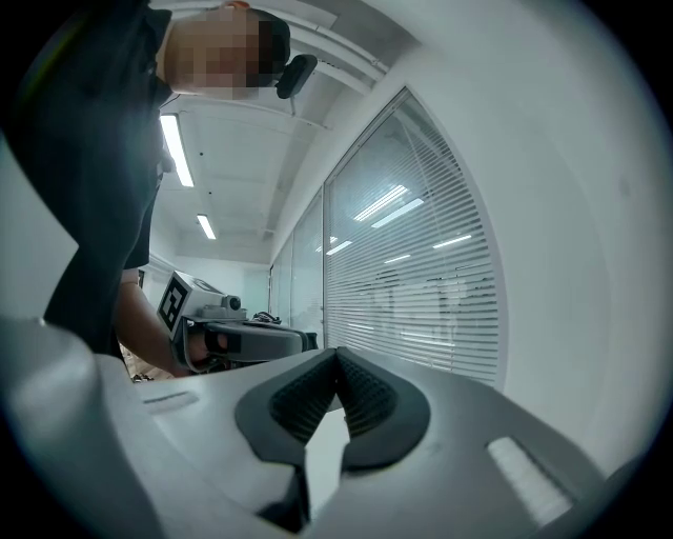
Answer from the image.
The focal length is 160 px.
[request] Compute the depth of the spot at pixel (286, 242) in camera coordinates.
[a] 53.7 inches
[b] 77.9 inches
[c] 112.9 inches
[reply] c
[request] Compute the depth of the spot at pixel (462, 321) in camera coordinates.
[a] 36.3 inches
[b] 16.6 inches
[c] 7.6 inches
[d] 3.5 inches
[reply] b
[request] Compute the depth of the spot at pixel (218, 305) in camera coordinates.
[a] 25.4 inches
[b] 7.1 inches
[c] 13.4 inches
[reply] b
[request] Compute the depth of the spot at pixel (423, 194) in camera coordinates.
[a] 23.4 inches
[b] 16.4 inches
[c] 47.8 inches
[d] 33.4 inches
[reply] a
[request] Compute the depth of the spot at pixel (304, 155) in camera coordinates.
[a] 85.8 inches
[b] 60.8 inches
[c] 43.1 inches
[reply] a
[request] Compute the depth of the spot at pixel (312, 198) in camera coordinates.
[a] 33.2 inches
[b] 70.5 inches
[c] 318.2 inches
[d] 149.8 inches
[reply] b
